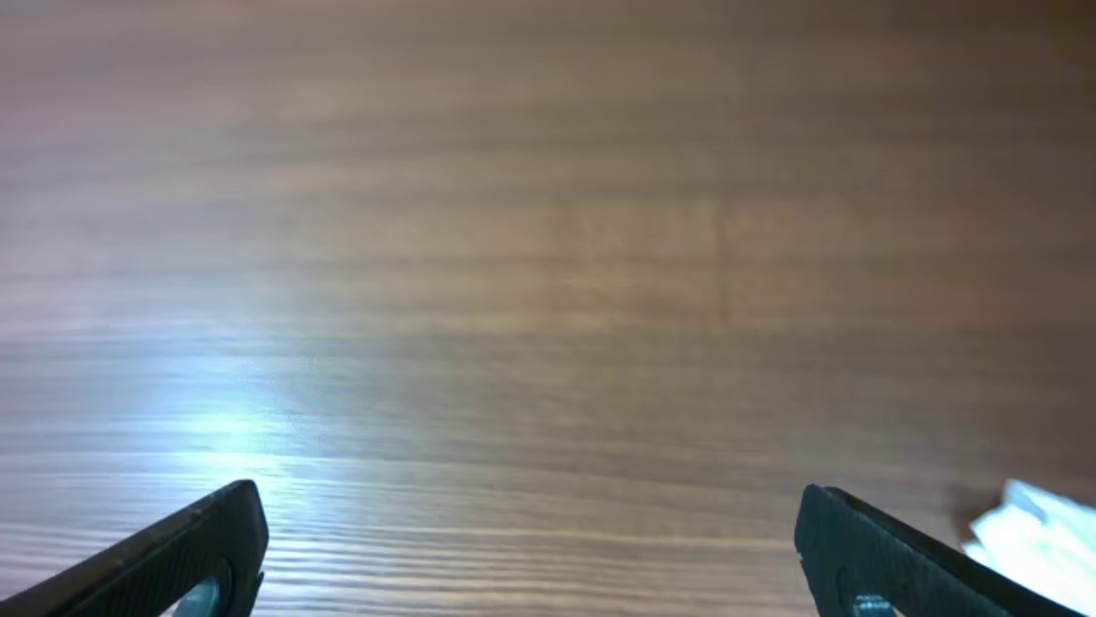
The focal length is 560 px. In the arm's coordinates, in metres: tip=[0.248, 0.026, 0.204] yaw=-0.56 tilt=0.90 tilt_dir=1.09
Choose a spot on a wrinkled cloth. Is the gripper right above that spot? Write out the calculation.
Wrinkled cloth: pixel (1033, 545)
Where the gripper would land: (581, 563)
Gap right in the image ≈ 0.220 m
Gap up in the image ≈ 0.008 m
Image right, in the arm's axes = (cos(yaw), sin(yaw)) = (cos(-0.56), sin(-0.56)) = (0.847, -0.531)
Image up, in the arm's axes = (-sin(yaw), cos(yaw)) = (0.531, 0.847)
Move = gap right × image right + gap up × image up = 0.220 × (0.847, -0.531) + 0.008 × (0.531, 0.847) = (0.191, -0.110) m
New position = tip + move = (0.248, 0.026) + (0.191, -0.110) = (0.439, -0.084) m
Distance to move = √(0.191² + (-0.110)²) = 0.220 m
Lined up (within 0.02 m)? 0.220 ≥ 0.02, so no
